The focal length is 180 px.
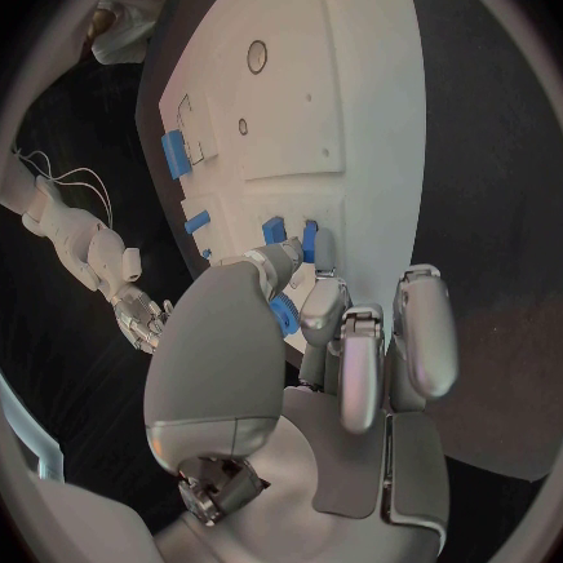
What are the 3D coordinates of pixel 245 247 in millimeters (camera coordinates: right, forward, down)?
(-48, 231, -37)

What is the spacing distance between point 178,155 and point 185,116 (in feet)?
0.21

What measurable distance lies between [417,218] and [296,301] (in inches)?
6.09

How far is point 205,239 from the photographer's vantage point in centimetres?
29.4

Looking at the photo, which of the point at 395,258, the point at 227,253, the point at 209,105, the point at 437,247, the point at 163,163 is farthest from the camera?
the point at 163,163

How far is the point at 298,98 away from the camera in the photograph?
0.302 feet

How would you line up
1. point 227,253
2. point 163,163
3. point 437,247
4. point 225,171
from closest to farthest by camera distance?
point 437,247
point 225,171
point 227,253
point 163,163

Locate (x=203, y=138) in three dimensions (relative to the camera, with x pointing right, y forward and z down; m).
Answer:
(-0.092, 0.166, -0.131)

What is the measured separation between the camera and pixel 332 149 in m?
0.10

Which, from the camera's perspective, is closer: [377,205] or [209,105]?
[377,205]

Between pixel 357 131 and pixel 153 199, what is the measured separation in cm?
76.6

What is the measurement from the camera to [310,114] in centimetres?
9.3

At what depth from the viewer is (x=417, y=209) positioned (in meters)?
0.08

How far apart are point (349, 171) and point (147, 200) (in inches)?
29.95

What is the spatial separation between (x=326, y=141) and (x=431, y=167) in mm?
66

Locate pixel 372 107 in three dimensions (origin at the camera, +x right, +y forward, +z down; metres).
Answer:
(0.050, 0.072, -0.080)

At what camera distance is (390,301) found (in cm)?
12.8

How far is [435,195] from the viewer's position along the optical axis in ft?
0.24

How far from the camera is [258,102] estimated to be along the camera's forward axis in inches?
4.36

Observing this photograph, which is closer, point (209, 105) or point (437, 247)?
point (437, 247)

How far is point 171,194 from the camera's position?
390 mm
